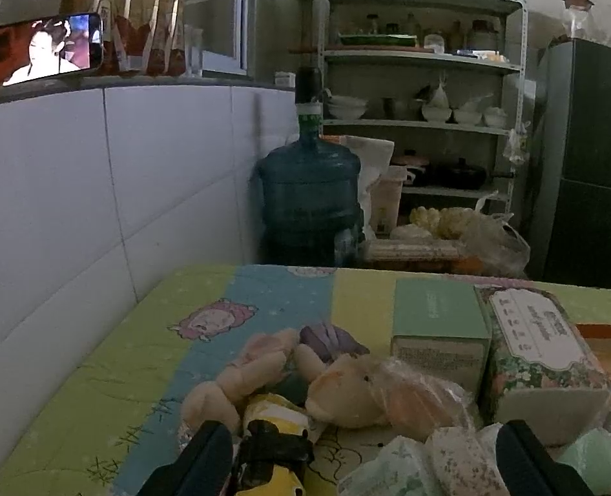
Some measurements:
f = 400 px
Q: What is the distance between the camera and the surface at (186,340)?
A: 364 mm
Q: From where the camera stands, is the surface at (438,128) or the surface at (418,434) closer?
A: The surface at (418,434)
Q: Compute the depth of the surface at (422,134) in camera coordinates.
A: 1995 mm
Q: If I'm looking through this camera, how far away is the surface at (601,215)?
A: 1580 mm
Q: Give the 3D distance separating the surface at (61,232) and the surface at (438,128).
A: 1943 mm
Q: how far is it the surface at (385,439) to the surface at (186,340)
A: 217 mm
Q: What distance separates the surface at (422,134) from the surface at (418,434)?
A: 2015 mm
